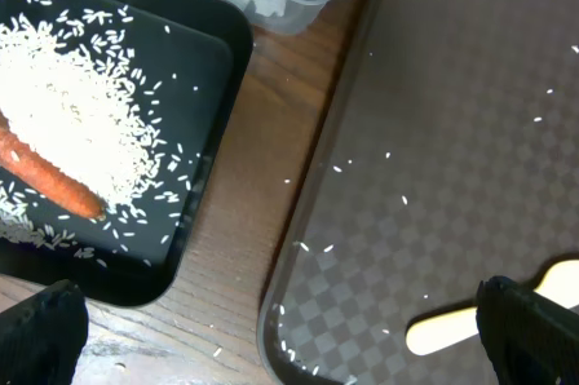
The vertical component of the black tray located at (x=188, y=30)'s offset from the gripper axis, in the wrist image, is 2.1 centimetres up.
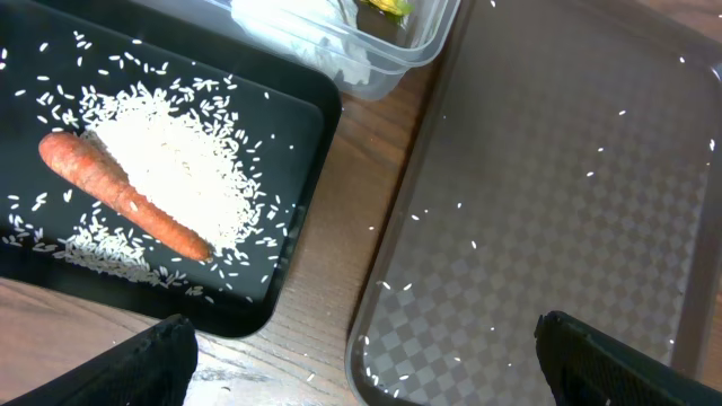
The vertical component of the black tray located at (x=297, y=113)'s offset from the gripper axis, in the wrist image, is 0.9 centimetres up.
